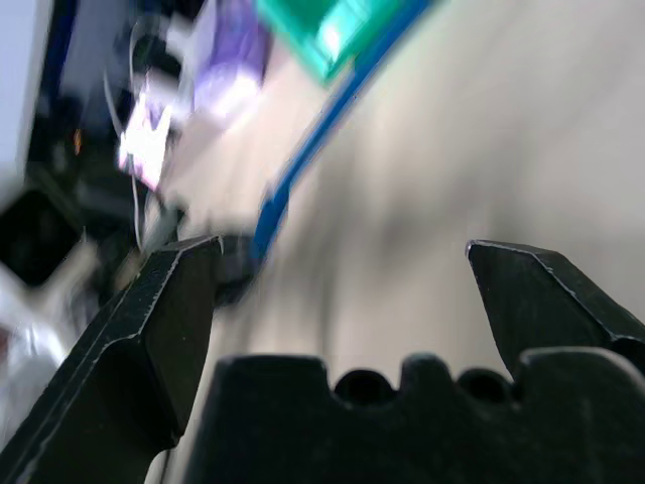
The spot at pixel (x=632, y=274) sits 10.6 cm from the camera.
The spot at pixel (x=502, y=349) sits 9.0 cm from the camera.
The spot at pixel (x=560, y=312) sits 6.9 cm from the camera.
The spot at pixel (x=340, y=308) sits 20.3 cm from the camera.
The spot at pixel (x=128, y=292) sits 6.7 cm from the camera.
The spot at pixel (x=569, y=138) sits 13.6 cm from the camera.
